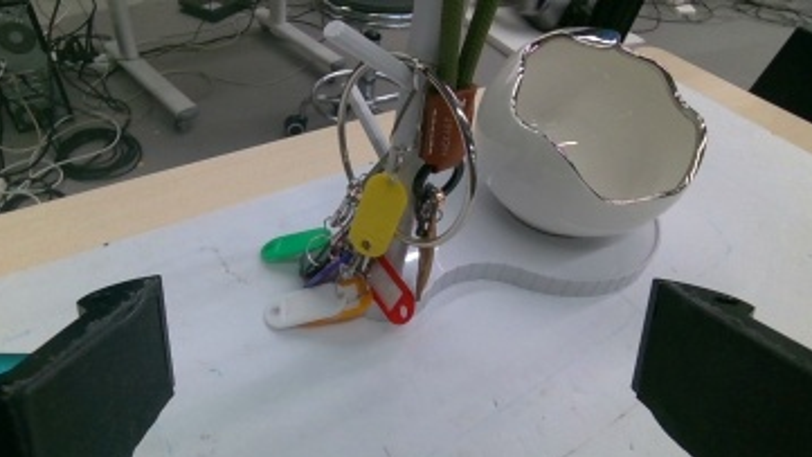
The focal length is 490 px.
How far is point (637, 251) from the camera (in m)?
0.328
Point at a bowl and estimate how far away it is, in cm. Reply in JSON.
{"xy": [597, 136], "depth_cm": 34.2}
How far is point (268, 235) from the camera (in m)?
0.323
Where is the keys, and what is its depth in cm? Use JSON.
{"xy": [361, 264], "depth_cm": 26.3}
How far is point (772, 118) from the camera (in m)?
0.540
